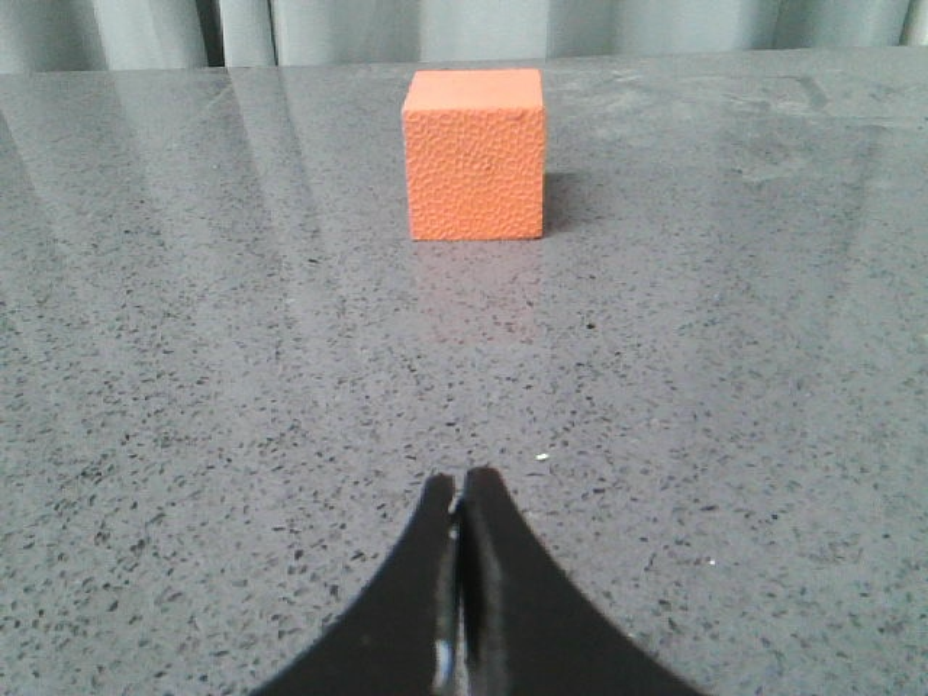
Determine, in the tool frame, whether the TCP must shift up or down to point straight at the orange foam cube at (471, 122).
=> up
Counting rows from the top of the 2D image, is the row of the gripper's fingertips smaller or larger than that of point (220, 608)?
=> smaller
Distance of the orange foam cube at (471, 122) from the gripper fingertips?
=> approximately 21.5 cm
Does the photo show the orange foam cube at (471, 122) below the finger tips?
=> no
